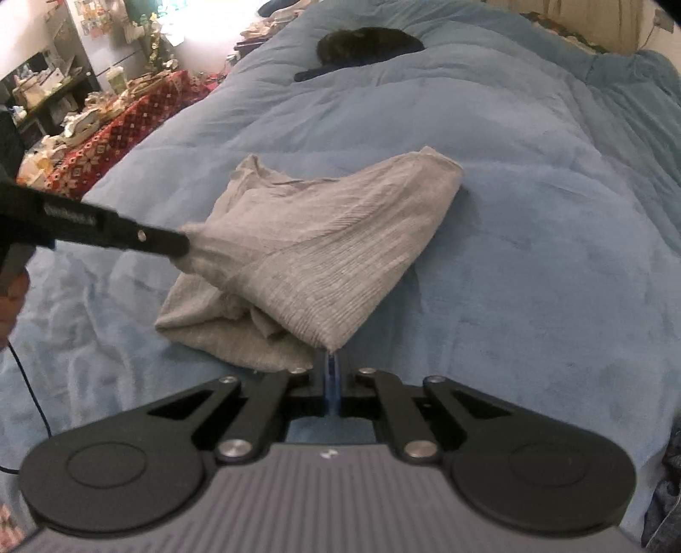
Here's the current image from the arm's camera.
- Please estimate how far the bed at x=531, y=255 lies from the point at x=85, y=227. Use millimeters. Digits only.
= 286
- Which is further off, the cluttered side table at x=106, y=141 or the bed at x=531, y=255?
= cluttered side table
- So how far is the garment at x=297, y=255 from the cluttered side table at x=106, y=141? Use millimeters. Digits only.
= 1251
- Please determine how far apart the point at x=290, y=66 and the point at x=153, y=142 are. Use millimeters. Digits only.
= 417
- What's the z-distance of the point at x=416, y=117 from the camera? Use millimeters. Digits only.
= 377
